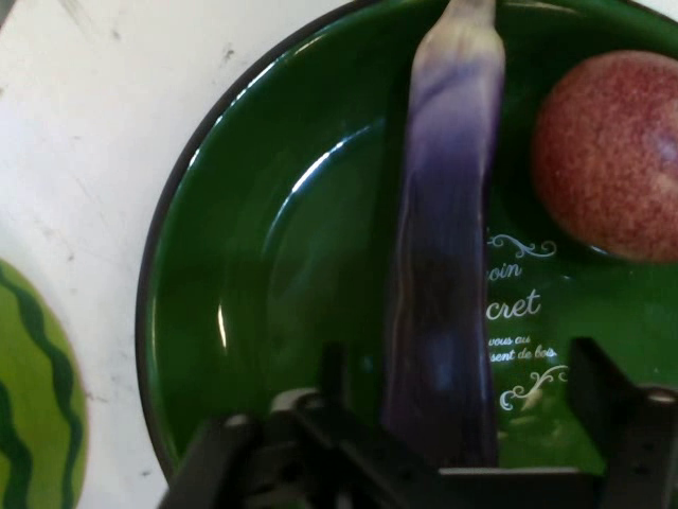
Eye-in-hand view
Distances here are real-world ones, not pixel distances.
Question: distance the spot at pixel x=430, y=344 and the spot at pixel x=266, y=139
Answer: 9.7 cm

Question: More than 20 cm between the camera and the spot at pixel x=122, y=298? Return a boolean.
Answer: true

Question: With the spot at pixel x=503, y=479 as zero, what's the depth of the spot at pixel x=51, y=128?
Answer: 15.4 cm

Question: Looking at this photo, what's the depth of the spot at pixel x=266, y=139?
Answer: 23.4 cm

Question: Say the depth of the spot at pixel x=430, y=344.
Answer: 19.4 cm

Question: How far away from the viewer does the spot at pixel x=75, y=390 sit?
Answer: 23.6 cm

Question: Estimate depth: the spot at pixel x=210, y=385.
Answer: 22.5 cm

Question: Give an estimate of the distance between the spot at pixel x=75, y=390 and the spot at pixel x=210, y=385.
Answer: 5.2 cm

